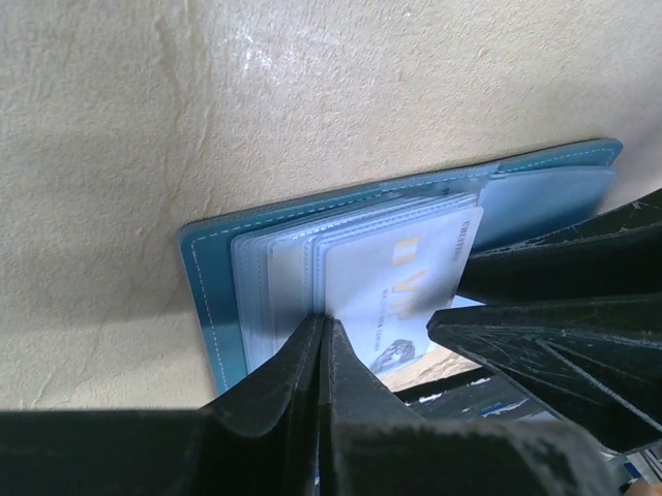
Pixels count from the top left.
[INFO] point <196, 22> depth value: 8.2 centimeters
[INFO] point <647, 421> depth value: 13.6 centimeters
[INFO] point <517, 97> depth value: 13.0 centimeters
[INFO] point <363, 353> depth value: 17.1 centimeters
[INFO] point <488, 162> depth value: 14.3 centimeters
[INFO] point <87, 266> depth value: 11.1 centimeters
